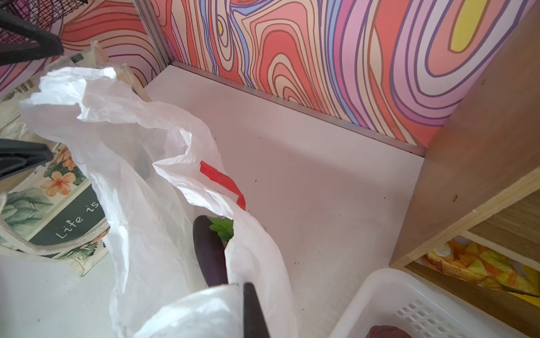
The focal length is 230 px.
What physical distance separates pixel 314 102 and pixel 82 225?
0.541m

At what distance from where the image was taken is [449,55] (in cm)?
39.9

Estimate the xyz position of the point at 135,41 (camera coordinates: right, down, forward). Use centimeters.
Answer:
(-41.8, -37.1, 66.3)

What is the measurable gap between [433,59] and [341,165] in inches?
8.62

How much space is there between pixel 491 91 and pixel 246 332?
1.291 feet

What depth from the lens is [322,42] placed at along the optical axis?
18.86 inches

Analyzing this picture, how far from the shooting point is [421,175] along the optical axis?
466mm

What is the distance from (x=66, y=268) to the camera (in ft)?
1.353

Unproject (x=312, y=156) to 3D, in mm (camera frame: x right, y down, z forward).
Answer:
(88, -26, 516)

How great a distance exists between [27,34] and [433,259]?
1.689ft

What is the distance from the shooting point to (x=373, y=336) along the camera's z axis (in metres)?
0.302

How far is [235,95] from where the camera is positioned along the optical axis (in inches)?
24.94

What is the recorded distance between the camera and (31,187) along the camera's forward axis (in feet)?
0.906

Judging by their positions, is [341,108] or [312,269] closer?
[312,269]

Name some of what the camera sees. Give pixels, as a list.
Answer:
- purple eggplant (209,254)

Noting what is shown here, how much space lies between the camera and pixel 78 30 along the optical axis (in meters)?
0.527

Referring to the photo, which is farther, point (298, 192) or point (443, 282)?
point (298, 192)

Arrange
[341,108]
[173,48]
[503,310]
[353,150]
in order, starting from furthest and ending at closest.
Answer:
1. [173,48]
2. [341,108]
3. [353,150]
4. [503,310]
